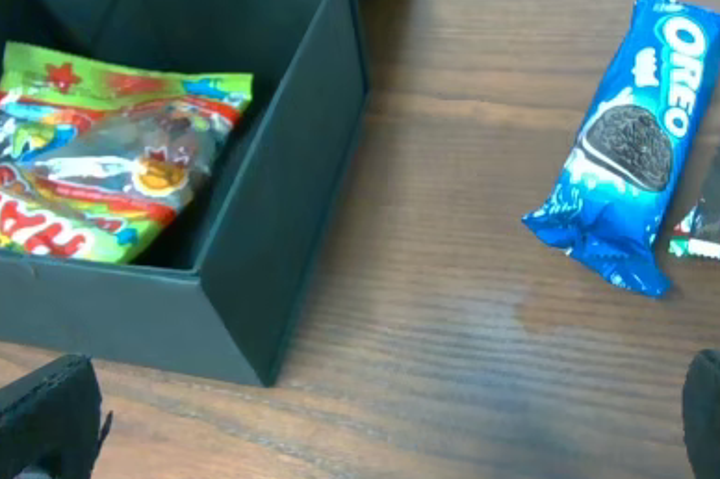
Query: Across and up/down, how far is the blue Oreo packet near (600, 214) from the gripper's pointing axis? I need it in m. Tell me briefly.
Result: Shift 0.081 m to the right and 0.034 m down.
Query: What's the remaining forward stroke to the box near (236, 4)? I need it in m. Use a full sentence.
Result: In the pointing direction, the distance still to close between the jaws and the box near (236, 4) is 0.252 m.
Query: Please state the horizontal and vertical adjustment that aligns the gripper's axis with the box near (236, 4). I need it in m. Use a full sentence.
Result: Move the gripper 0.078 m to the left and 0.025 m up.
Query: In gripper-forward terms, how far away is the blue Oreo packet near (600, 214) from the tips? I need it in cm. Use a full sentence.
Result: Along where the gripper points, the separation between its tips and the blue Oreo packet near (600, 214) is 12.8 cm.
